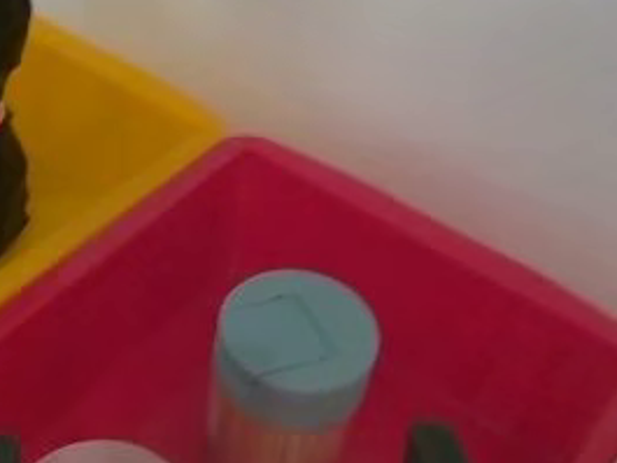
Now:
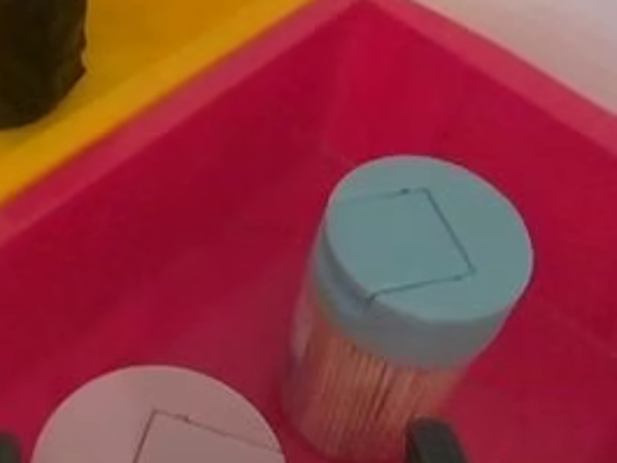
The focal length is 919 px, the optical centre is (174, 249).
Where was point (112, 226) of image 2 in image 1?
[58, 343]
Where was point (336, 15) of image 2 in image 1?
[226, 162]
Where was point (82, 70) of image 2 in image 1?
[27, 219]
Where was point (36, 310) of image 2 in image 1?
[0, 415]
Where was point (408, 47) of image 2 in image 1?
[285, 185]
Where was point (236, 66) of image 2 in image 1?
[148, 210]
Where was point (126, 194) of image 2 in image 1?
[67, 316]
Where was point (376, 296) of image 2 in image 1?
[259, 377]
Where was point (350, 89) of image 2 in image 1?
[244, 220]
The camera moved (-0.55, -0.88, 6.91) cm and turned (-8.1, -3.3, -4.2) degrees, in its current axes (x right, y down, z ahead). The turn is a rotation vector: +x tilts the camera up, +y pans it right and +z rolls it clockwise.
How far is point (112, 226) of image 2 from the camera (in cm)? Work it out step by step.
Same point in image 1: (58, 343)
Lens distortion: small
Corrected for the turn = (58, 343) rotated by (8.1, 3.3, 4.2) degrees = (110, 206)
Disparity in y = 206 - 226 = -20 px
Pixels from centre = 206 - 249 = -43 px
Depth = (focal length * move down - pixels from centre * move ahead) / disparity = (919 * (-0.88) - (-43) * 6.91) / (-20) = (-808.72 - (-297.13)) / (-20) = -511.59 / (-20) = 25.6 cm
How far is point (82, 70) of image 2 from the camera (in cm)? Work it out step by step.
Same point in image 1: (27, 219)
Lens distortion: small
Corrected for the turn = (27, 219) rotated by (8.1, 3.3, 4.2) degrees = (86, 79)
Disparity in y = 79 - 70 = 9 px, too small to triangulate
Estimated depth ≈ 35.8 cm
